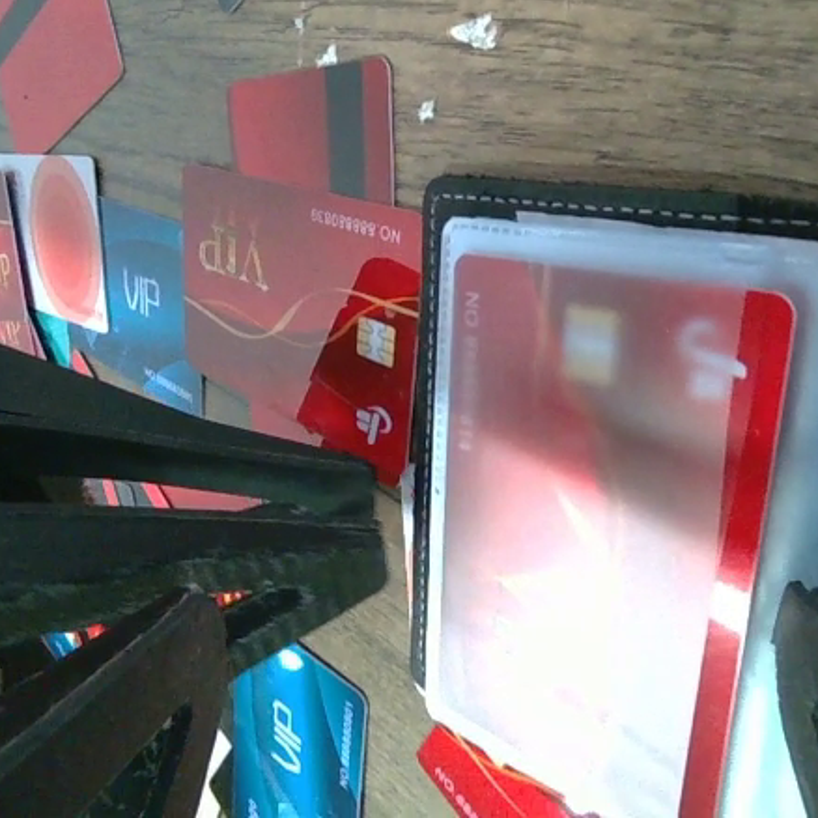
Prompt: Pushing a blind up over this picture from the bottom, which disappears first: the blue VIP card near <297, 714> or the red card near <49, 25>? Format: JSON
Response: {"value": "the blue VIP card"}

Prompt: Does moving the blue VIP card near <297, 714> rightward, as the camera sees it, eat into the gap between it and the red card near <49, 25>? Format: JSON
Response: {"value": "no"}

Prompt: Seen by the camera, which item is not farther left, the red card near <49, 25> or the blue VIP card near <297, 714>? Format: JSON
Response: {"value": "the blue VIP card"}

